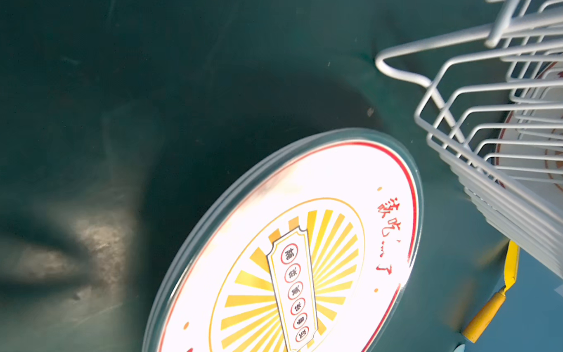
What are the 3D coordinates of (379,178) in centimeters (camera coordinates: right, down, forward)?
(5.6, 0.3, 16.6)

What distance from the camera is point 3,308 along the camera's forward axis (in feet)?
0.291

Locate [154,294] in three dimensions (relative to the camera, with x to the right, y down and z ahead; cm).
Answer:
(-6.0, 5.2, 12.2)

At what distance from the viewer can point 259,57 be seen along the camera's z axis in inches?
4.94

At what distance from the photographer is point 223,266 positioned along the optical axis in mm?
117

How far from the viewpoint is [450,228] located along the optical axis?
0.325m

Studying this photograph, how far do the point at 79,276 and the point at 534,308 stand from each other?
2.622ft

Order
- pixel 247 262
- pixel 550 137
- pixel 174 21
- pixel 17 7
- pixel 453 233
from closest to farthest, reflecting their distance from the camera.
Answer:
pixel 17 7 < pixel 174 21 < pixel 247 262 < pixel 550 137 < pixel 453 233

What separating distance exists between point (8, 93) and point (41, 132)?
0.039ft

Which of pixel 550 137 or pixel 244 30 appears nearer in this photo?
pixel 244 30

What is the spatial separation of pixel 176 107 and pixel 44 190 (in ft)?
0.173

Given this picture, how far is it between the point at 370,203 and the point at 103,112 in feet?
0.478

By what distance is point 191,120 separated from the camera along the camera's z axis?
0.376ft

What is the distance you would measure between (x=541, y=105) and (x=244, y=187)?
0.947ft

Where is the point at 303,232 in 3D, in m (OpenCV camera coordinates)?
(0.012, 0.031, 0.153)

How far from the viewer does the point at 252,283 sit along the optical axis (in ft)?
0.453

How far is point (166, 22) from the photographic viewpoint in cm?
10.1

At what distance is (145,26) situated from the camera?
98 mm

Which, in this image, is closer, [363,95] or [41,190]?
[41,190]

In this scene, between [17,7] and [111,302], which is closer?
[17,7]

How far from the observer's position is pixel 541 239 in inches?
8.56

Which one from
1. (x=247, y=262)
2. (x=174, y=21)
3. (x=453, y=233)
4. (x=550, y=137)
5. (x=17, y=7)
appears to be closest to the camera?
(x=17, y=7)

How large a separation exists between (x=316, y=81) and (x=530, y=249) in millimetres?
246
